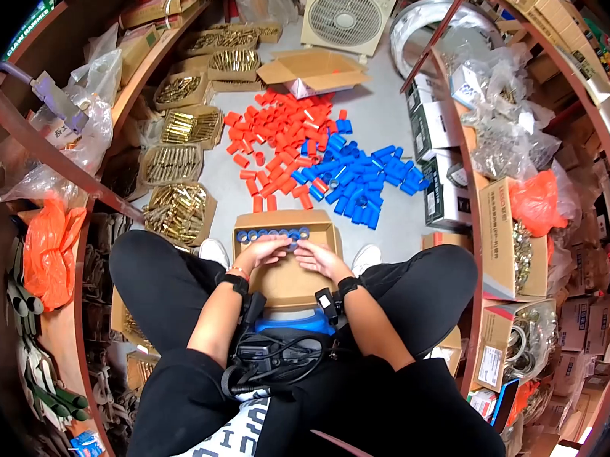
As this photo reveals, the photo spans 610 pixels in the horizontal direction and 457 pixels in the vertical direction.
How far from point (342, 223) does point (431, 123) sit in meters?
0.525

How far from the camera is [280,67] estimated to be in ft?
2.286

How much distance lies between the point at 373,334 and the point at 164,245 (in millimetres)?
347

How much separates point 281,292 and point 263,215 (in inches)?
9.07

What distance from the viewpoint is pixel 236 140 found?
0.744m

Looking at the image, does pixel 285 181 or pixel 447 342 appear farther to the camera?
pixel 285 181

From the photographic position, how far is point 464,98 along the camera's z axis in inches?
19.77

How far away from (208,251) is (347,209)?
0.447 m

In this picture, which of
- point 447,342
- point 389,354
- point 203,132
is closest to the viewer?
point 389,354

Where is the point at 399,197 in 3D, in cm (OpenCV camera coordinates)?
(34.0, -11.3, 79.3)

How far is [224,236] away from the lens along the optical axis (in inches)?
27.30

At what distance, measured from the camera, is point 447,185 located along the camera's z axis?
686mm

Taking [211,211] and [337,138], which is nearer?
[211,211]

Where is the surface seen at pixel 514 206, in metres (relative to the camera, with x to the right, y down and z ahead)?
(0.480, -0.054, 0.377)

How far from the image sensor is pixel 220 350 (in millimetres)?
263

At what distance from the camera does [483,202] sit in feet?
1.483

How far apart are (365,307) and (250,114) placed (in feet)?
2.423

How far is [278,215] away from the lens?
2.316 feet

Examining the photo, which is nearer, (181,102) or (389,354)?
(389,354)

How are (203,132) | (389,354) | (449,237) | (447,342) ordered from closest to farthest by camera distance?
(389,354) < (447,342) < (449,237) < (203,132)

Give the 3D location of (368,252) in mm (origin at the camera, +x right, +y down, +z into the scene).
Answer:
(193, 72, 690)

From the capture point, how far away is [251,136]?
750 millimetres

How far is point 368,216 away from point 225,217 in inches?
18.05
